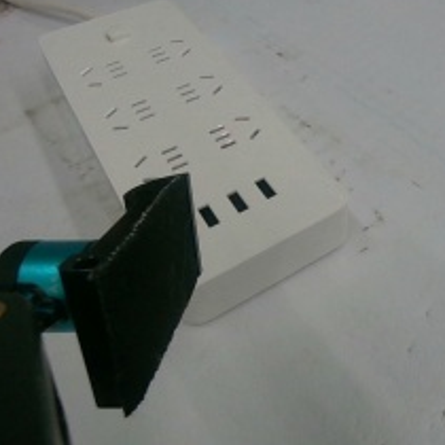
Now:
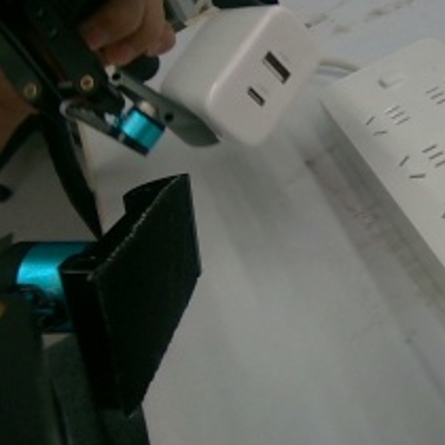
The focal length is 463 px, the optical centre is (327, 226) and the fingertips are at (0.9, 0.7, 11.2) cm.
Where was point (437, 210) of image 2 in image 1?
[132, 160]
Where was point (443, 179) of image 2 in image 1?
[144, 131]
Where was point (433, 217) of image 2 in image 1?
[126, 165]
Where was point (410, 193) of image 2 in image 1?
[110, 144]
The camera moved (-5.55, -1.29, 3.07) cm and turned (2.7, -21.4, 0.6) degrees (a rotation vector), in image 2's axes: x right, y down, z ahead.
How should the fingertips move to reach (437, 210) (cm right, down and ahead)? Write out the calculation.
Match in image 1: (132, 160)
Lens distortion: small
Corrected for the turn = (132, 160) rotated by (-2.7, 21.4, -0.6) degrees = (315, 188)
Shift in x = 315 − 437 = -122 px
Pixels from centre = 315 − 327 = -12 px
Depth = (focal length × move right − pixels from centre × move ahead) / shift = (463 × (-5.55) − (-12) × 3.07) / (-122) = (-2569.65 − (-36.84)) / (-122) = -2532.81 / (-122) = 20.8 cm
Right of the camera = (x − centre x) × depth / focal length = (437 − 327) × 20.8 / 463 = 4.9 cm
Down from the camera = (y − centre y) × depth / focal length = (210 − 226) × 20.8 / 463 = -0.7 cm
From the fingertips = (right, down, depth) − fingertips = (4.9, -0.7, 20.8) − (0.9, 0.7, 11.2) = (4.0, -1.4, 9.6) cm
Would the fingertips close on that exact spot? no
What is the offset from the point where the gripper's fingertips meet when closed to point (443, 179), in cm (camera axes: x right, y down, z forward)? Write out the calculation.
Match in image 1: (144, 131)
Lens distortion: small
Corrected for the turn = (144, 131) rotated by (-2.7, 21.4, -0.6) degrees = (326, 160)
Shift in x = 326 − 443 = -117 px
Pixels from centre = 326 − 327 = -1 px
Depth = (focal length × move right − pixels from centre × move ahead) / shift = (463 × (-5.55) − (-1) × 3.07) / (-117) = (-2569.65 − (-3.07)) / (-117) = -2566.58 / (-117) = 21.9 cm
Right of the camera = (x − centre x) × depth / focal length = (443 − 327) × 21.9 / 463 = 5.5 cm
Down from the camera = (y − centre y) × depth / focal length = (179 − 226) × 21.9 / 463 = -2.2 cm
From the fingertips = (right, down, depth) − fingertips = (5.5, -2.2, 21.9) − (0.9, 0.7, 11.2) = (4.6, -2.9, 10.7) cm
Would the fingertips close on that exact spot? no
